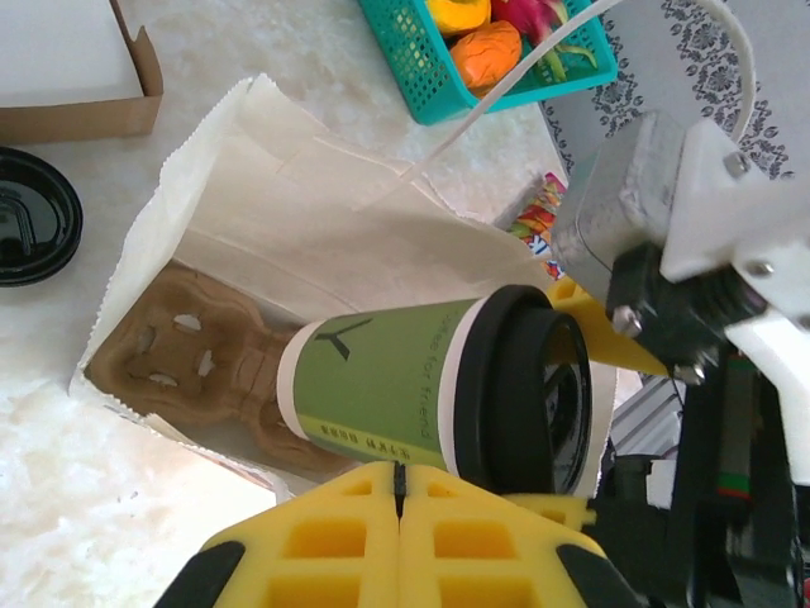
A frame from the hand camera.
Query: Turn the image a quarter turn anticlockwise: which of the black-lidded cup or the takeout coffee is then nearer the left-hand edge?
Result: the black-lidded cup
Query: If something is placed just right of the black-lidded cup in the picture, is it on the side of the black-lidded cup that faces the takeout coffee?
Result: yes
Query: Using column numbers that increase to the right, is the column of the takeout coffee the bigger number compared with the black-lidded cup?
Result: yes
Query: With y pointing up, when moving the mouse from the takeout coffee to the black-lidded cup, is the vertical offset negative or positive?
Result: positive
